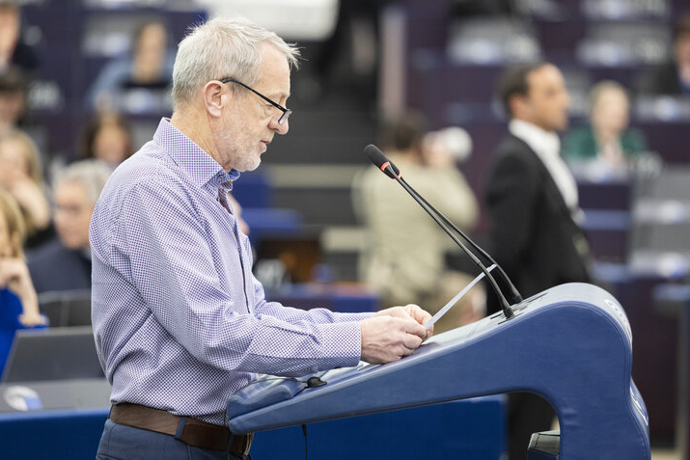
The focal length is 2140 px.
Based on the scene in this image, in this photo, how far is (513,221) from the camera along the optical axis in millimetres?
7838

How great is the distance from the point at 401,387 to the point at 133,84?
10.8 m

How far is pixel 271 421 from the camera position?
3.24 metres

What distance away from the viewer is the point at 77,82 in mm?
15217

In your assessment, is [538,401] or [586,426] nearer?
[586,426]

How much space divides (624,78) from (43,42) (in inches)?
171

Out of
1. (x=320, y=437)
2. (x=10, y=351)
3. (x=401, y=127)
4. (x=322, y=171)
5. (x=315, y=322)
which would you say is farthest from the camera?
(x=322, y=171)

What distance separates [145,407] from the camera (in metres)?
3.44

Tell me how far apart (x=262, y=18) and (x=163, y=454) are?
19.2m

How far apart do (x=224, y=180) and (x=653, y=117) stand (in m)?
11.3

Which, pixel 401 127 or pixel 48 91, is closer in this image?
pixel 401 127

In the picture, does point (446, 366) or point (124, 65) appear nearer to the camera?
point (446, 366)

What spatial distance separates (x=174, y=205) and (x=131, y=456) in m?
0.41

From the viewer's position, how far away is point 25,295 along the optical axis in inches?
237

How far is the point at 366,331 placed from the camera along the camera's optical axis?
3400mm

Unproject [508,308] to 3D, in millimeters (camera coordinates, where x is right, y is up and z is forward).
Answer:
(259, -124, 3404)

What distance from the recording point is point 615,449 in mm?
3210

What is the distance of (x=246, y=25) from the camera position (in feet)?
11.7

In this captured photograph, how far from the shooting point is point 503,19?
16624 millimetres

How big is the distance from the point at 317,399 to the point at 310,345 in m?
0.14

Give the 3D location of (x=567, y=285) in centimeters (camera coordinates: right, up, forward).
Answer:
(38, -10, 367)

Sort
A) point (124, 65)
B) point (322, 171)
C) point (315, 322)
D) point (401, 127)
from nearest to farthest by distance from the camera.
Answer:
point (315, 322), point (401, 127), point (124, 65), point (322, 171)

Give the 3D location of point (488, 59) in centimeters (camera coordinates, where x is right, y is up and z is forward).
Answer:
(105, 125, 1567)
